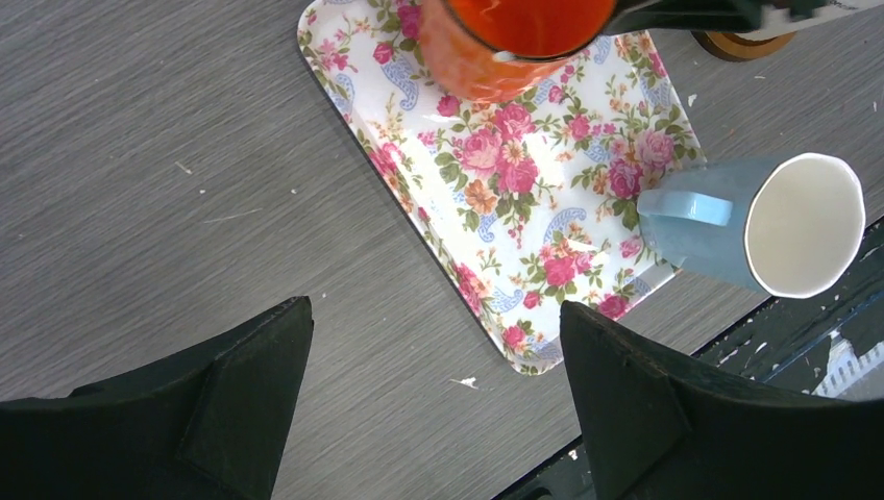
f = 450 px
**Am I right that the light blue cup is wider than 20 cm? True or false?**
false

